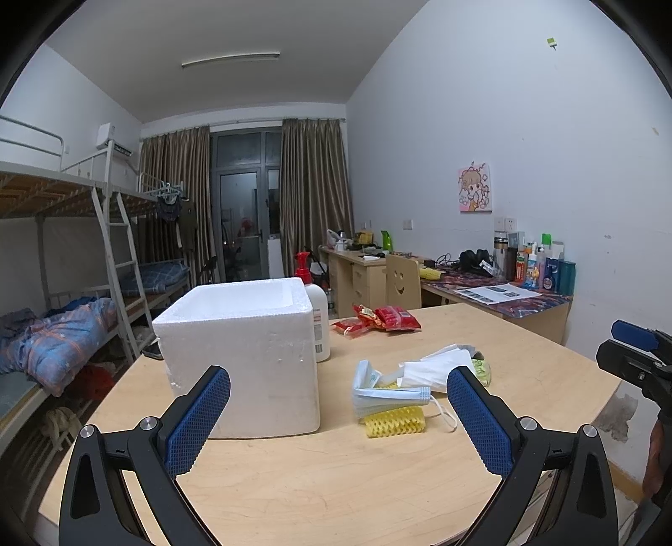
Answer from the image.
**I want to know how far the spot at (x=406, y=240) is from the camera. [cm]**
234.0 cm.

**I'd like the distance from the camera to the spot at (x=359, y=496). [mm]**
191 mm.

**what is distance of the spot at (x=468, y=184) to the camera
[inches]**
55.7 in.

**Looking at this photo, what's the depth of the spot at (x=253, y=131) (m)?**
3.317 m.

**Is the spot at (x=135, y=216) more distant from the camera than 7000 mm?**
No.

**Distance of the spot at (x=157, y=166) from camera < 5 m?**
Yes.

